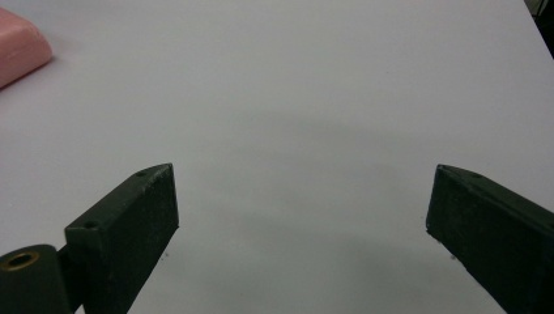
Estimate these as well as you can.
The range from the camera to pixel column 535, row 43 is 8.1 inches.
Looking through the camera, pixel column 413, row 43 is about 8.2 inches away.
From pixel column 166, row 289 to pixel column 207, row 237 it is 1.0 inches.
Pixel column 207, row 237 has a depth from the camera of 4.9 inches.
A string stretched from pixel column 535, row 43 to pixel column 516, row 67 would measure 1.5 inches.
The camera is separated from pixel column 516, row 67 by 7.5 inches.
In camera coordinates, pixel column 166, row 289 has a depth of 4.4 inches.
